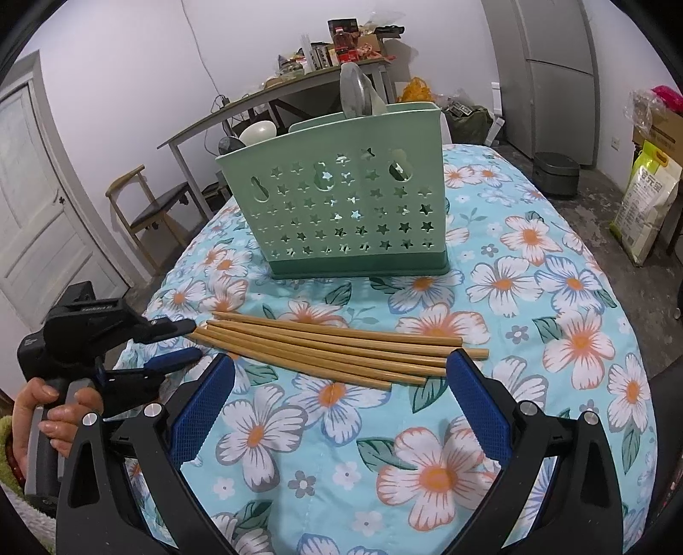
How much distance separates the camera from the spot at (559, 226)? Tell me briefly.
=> 21.3 cm, roughly.
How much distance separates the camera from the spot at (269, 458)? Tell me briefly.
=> 14.1 cm, roughly.
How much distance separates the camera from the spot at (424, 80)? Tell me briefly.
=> 155.8 cm, roughly.
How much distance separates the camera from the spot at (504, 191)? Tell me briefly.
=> 27.6 cm, roughly.
